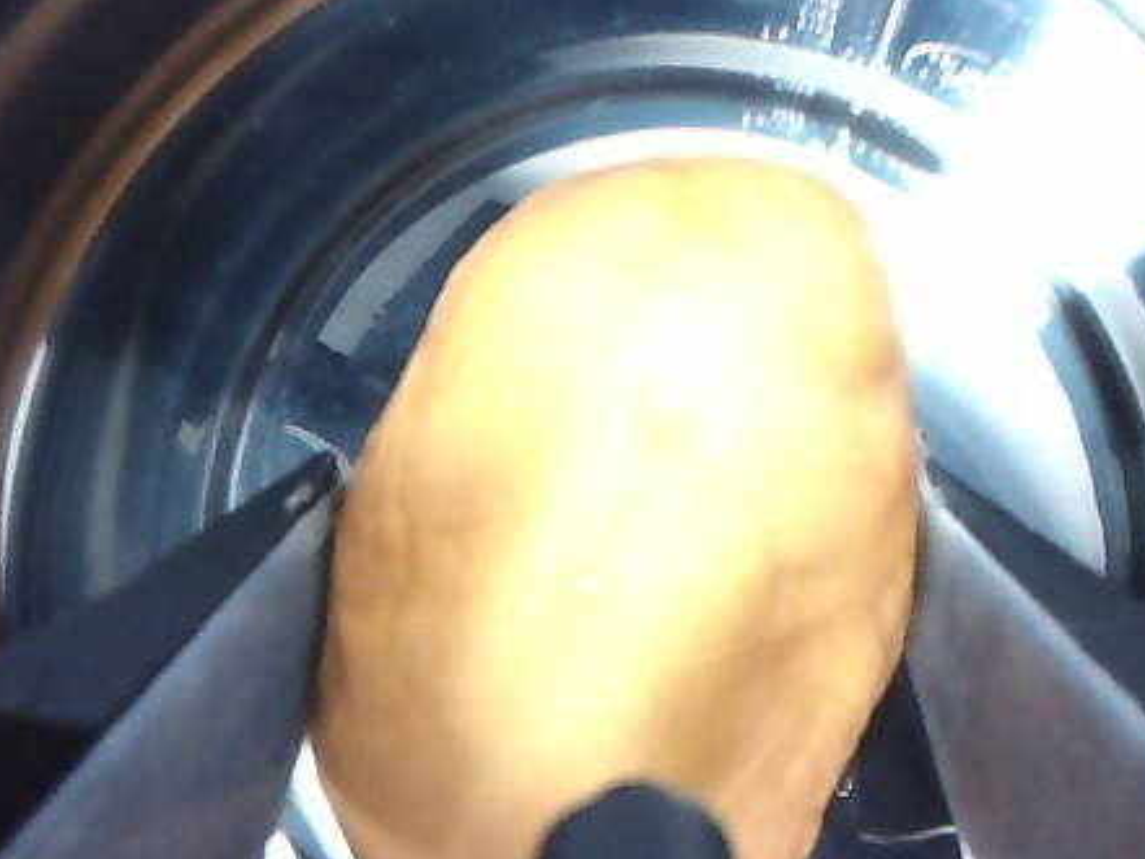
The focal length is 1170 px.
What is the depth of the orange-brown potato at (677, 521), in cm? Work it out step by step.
Real size ≈ 5.6 cm
Endpoints: (336, 521), (920, 521)
Apparent size = 920 − 336 = 584 px
Distance from the camera = focal length × real size ÷ apparent size = 1170 × 5.6 ÷ 584 = 11.2 cm
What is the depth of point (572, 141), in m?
0.18
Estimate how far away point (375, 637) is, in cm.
10.3
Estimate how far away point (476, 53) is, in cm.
17.0
